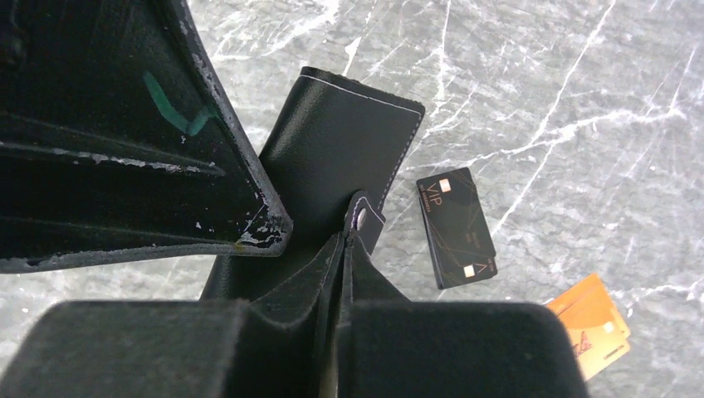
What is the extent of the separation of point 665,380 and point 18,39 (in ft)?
1.612

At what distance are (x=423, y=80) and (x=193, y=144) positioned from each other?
295mm

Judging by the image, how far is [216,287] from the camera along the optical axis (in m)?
0.121

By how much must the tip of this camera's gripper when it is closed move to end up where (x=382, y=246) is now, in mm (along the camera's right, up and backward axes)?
(26, -24, -164)

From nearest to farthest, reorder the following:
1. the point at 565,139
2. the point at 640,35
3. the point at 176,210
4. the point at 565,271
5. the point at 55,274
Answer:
the point at 176,210 < the point at 55,274 < the point at 565,271 < the point at 565,139 < the point at 640,35

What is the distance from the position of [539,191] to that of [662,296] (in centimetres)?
16.4

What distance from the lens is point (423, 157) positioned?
0.333m

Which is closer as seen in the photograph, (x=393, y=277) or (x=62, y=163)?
(x=62, y=163)

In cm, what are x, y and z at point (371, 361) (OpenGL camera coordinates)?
(0.1, -1.4, -3.0)

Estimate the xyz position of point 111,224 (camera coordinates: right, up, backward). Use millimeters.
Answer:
(-58, -6, -84)

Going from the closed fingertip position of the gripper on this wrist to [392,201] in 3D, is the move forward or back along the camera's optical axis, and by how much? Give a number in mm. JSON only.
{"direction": "forward", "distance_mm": 172}

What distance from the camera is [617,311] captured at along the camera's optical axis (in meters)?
0.339

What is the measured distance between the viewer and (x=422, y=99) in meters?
0.342

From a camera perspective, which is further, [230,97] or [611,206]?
[611,206]

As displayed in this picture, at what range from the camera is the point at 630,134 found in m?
0.378

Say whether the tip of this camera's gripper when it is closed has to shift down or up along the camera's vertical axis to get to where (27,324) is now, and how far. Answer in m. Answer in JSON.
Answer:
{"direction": "down", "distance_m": 0.074}

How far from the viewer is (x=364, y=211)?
0.140 meters

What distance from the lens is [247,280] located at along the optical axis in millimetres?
121

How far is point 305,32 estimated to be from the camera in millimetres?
332

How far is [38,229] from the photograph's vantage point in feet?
0.239

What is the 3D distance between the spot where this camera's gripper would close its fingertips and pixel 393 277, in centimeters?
17.3

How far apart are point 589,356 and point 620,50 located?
1.066ft

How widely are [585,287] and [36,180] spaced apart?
0.398 m

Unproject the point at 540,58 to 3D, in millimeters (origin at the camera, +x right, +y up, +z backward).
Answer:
(191, 145, -373)

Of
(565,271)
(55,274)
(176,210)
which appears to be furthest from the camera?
(565,271)

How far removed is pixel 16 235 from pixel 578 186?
0.406m

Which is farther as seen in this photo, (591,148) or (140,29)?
(591,148)
